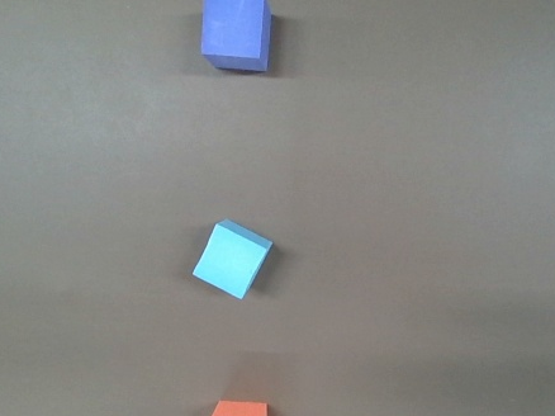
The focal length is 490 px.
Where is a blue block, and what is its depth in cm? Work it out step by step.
Pixel: (237, 17)
Endpoints: (203, 28), (269, 32)
Apparent size = sqrt((269 - 203)^2 + (32 - 28)^2) = 66 px
Real size ≈ 6.5 cm
Depth = focal length * real size / apparent size = 490 * 6.5 / 66 = 48.3 cm
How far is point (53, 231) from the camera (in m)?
0.593
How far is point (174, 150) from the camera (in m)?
0.564
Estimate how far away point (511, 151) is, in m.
0.532
